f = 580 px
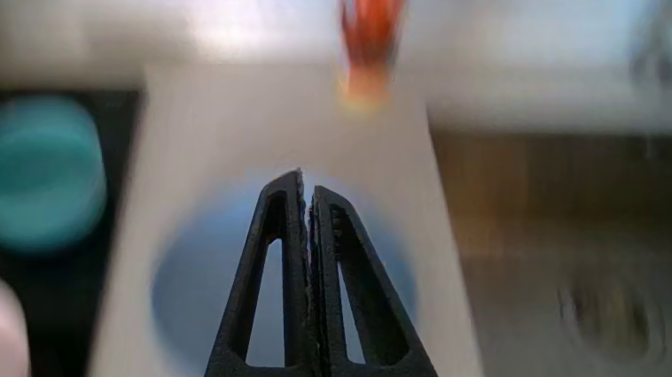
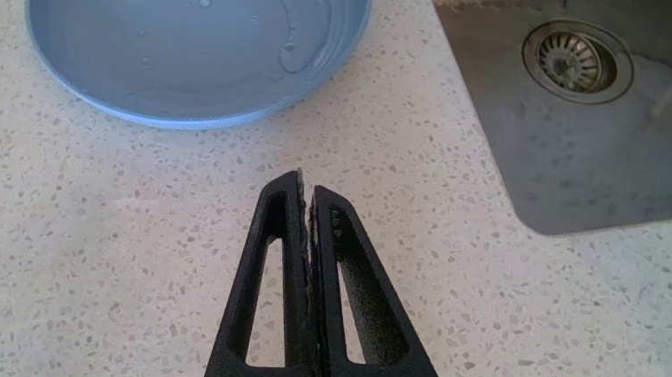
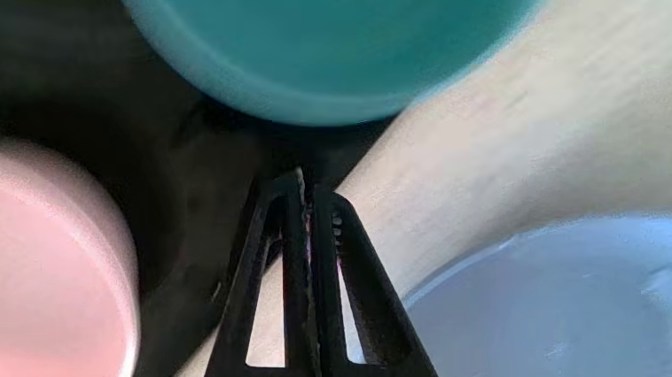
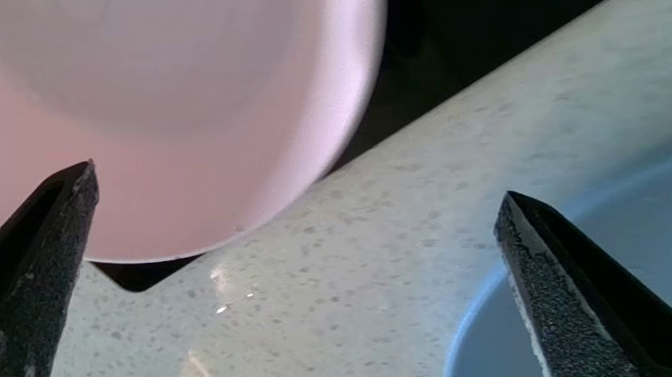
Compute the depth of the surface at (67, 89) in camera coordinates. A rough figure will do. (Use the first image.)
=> 61 centimeters
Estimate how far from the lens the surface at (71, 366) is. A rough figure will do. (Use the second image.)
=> 25 centimeters
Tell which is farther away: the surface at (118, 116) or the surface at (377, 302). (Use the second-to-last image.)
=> the surface at (118, 116)
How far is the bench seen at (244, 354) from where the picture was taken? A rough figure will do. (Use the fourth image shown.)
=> 25 centimeters
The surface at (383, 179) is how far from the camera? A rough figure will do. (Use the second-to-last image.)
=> 23 centimeters
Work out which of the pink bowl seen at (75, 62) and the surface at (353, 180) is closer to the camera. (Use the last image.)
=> the pink bowl seen at (75, 62)
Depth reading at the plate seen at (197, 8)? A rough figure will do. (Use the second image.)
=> 37 centimeters
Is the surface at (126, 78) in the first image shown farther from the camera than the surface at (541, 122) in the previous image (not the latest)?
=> yes
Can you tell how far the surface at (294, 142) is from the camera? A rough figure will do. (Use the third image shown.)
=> 22 centimeters
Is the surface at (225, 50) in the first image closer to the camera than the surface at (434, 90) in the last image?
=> no
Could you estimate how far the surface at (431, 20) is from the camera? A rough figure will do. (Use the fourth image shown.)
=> 18 centimeters
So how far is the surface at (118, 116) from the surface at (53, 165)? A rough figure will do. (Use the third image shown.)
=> 3 centimeters
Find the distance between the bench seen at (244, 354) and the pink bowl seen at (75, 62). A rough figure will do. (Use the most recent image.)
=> 15 centimeters
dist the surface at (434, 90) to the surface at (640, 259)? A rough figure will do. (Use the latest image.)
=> 11 centimeters
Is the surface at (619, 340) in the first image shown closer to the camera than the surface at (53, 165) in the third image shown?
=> no
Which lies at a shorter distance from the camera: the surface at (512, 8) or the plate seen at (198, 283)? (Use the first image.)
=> the plate seen at (198, 283)
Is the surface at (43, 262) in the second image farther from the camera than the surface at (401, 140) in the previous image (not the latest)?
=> yes
